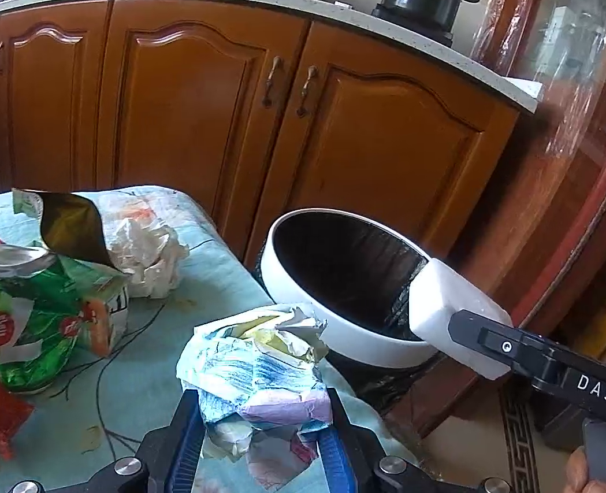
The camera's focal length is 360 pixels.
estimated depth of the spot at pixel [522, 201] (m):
0.687
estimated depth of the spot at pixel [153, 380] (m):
0.193
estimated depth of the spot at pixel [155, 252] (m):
0.230
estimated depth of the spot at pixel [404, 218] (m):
0.773
